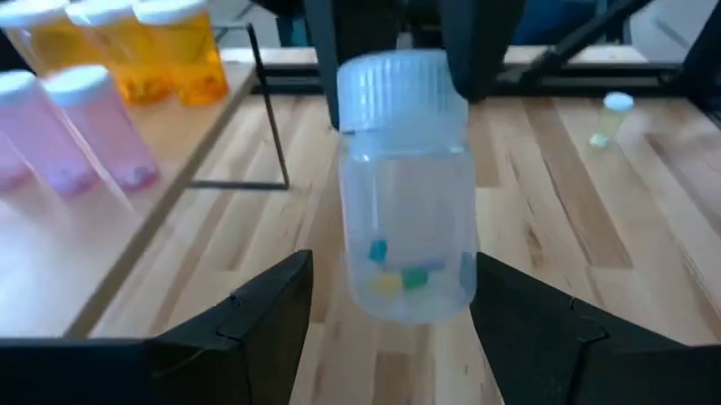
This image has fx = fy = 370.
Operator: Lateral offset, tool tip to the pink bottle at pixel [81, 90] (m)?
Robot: Left 0.139 m
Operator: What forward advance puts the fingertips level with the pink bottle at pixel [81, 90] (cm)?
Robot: 7.6 cm
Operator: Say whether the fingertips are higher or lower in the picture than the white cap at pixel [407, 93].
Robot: Lower
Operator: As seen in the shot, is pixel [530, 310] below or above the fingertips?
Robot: Below
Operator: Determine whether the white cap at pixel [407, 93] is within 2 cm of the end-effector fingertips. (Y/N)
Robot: N
